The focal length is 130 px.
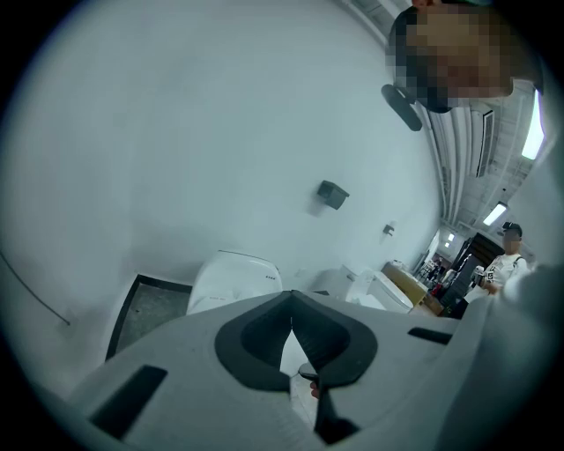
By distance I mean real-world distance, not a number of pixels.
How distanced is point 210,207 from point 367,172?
1141 mm

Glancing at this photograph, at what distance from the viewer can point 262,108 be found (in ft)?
1.73

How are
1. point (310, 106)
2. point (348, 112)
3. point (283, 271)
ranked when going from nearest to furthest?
point (310, 106)
point (348, 112)
point (283, 271)

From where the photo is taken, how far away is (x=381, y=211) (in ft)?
3.95

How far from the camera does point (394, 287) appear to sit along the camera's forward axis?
140.6 cm

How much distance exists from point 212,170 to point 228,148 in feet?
0.44

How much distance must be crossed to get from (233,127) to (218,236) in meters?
0.60

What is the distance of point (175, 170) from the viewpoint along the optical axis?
51.4cm

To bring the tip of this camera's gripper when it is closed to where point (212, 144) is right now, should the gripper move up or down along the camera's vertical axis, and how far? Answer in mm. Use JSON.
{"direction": "up", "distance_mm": 444}

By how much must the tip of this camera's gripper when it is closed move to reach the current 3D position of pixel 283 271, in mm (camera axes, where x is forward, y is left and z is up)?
(949, 32, -319)

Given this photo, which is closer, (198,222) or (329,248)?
(198,222)

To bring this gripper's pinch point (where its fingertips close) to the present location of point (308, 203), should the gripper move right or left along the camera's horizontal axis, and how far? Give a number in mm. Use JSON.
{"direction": "right", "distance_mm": 141}

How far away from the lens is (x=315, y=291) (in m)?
1.38

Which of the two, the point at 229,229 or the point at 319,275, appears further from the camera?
the point at 319,275

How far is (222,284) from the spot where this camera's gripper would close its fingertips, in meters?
0.54

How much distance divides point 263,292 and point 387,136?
1462mm

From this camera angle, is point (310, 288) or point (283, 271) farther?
point (310, 288)

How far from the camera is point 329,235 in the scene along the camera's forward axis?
1.06m

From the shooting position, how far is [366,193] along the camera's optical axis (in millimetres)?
1015

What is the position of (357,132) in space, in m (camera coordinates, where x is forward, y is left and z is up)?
(0.745, -0.491, 0.650)

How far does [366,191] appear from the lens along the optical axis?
1005 mm

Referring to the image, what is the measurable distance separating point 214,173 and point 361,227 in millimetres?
1269

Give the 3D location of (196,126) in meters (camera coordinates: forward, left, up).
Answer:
(0.463, 0.418, 0.466)

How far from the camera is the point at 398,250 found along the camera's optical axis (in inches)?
75.25

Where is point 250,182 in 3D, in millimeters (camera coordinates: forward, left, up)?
(681, 190, 234)

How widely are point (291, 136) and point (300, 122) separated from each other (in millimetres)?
97

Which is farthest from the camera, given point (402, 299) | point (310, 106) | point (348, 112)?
point (402, 299)
